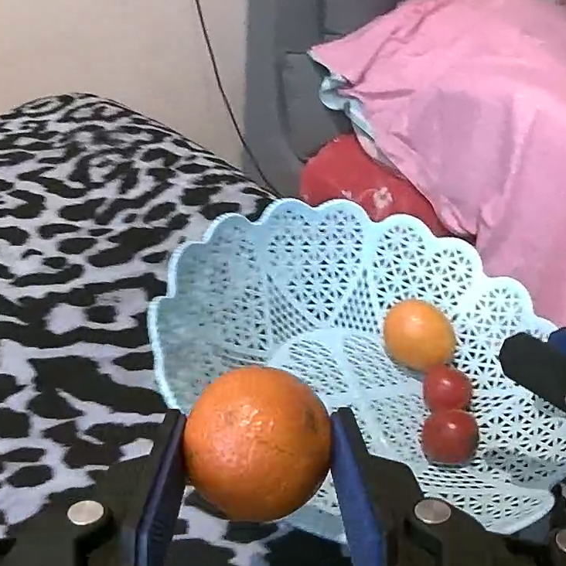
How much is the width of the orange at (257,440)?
3.5 cm
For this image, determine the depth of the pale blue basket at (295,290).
29.0 cm
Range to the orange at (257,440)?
10.2 cm
